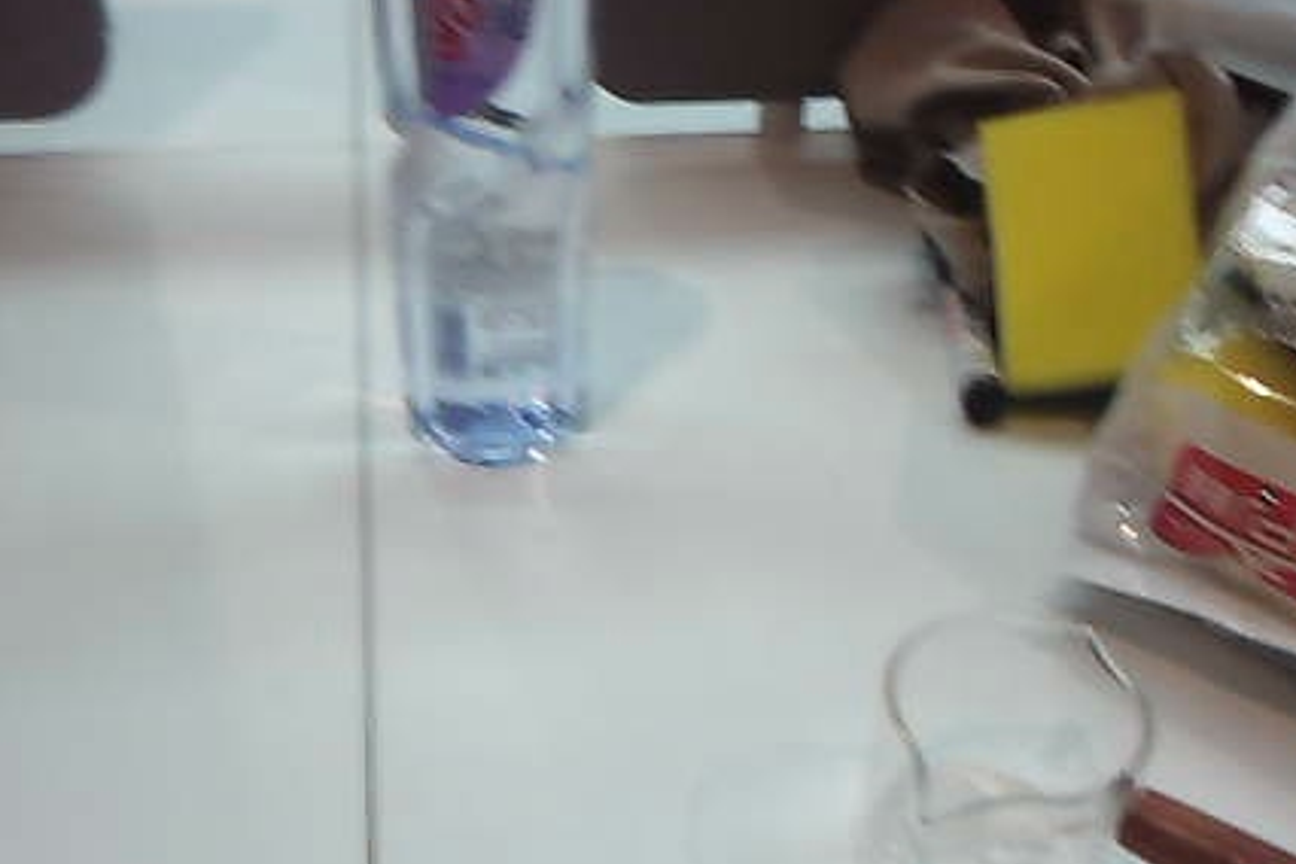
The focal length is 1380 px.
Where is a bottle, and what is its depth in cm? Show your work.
Location: (488, 184)
Edge pixels: (403, 139), (589, 142)
Size in the image = √((589 − 403)² + (142 − 139)²) = 186 px
Physical size ≈ 5.4 cm
Depth = focal length × physical size / size in the image = 1380 × 5.4 / 186 = 40.1 cm
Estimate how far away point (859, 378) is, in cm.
51.2
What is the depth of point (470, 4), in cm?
36.3
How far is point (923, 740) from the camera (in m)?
0.37
